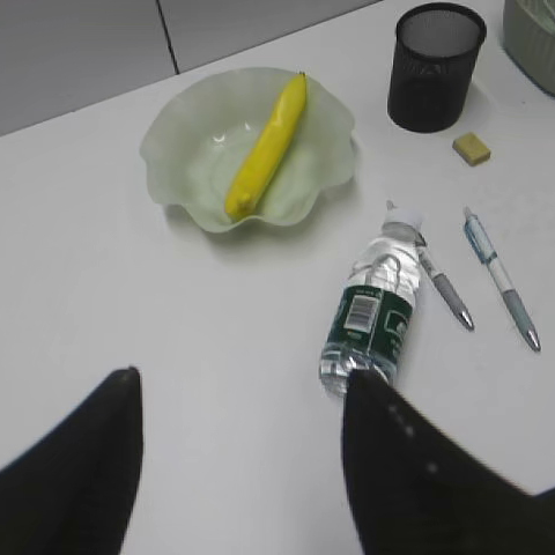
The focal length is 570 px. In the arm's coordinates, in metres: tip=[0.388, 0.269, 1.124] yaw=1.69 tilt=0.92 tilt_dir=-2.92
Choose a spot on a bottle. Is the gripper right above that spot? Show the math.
Bottle: pixel (378, 301)
Going straight down, the gripper lands at: (293, 545)
Gap right in the picture ≈ 0.077 m
Gap up in the picture ≈ 0.169 m
Picture right, in the arm's axes = (cos(yaw), sin(yaw)) = (cos(1.69), sin(1.69)) = (-0.119, 0.993)
Picture up, in the arm's axes = (-sin(yaw), cos(yaw)) = (-0.993, -0.119)
Move = gap right × picture right + gap up × picture up = 0.077 × (-0.119, 0.993) + 0.169 × (-0.993, -0.119) = (-0.177, 0.056) m
New position = tip + move = (0.388, 0.269) + (-0.177, 0.056) = (0.211, 0.325) m
Distance to move = √((-0.177)² + 0.056²) = 0.186 m
Lined up (within 0.02 m)? 0.186 ≥ 0.02, so no
